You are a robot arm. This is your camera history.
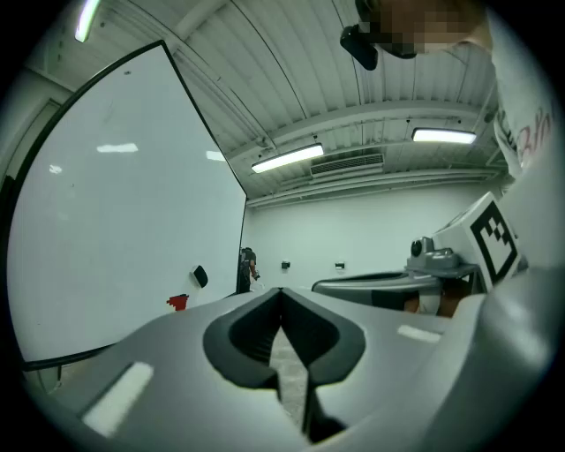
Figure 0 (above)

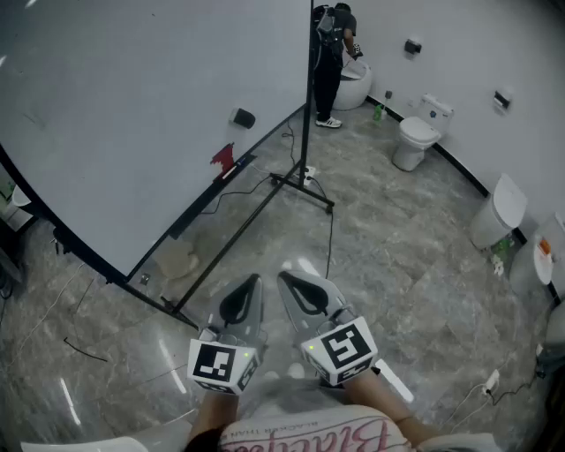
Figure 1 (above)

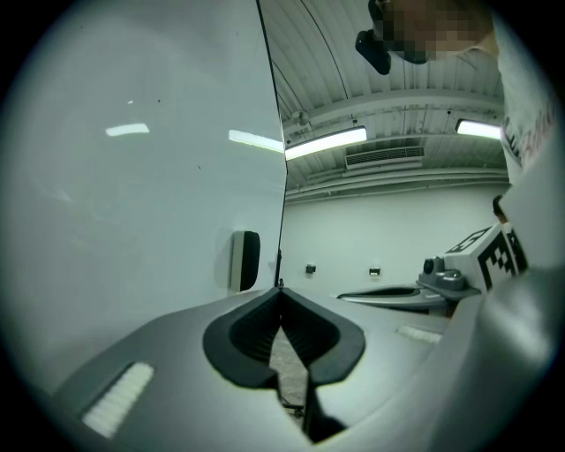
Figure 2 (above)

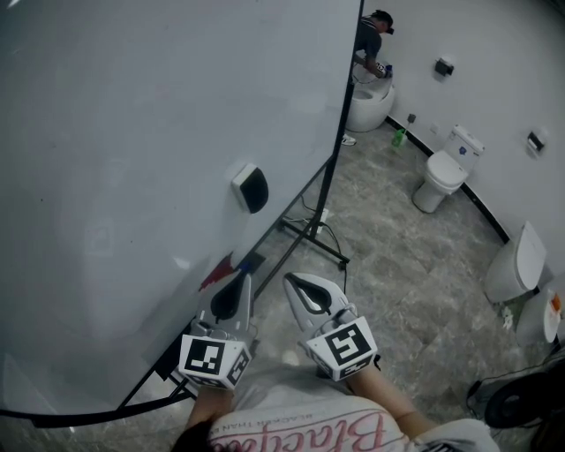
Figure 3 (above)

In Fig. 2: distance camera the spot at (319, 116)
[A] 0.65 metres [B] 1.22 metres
[B] 1.22 metres
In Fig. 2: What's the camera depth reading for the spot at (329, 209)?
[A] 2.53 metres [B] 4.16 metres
[A] 2.53 metres
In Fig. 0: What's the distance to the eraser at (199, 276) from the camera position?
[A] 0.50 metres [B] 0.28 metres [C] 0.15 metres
[A] 0.50 metres
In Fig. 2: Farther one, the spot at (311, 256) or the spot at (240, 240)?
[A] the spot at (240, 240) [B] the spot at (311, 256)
[B] the spot at (311, 256)
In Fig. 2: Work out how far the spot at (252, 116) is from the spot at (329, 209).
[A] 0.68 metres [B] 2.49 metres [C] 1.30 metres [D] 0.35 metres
[B] 2.49 metres
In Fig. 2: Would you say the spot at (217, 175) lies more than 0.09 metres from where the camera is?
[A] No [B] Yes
[B] Yes
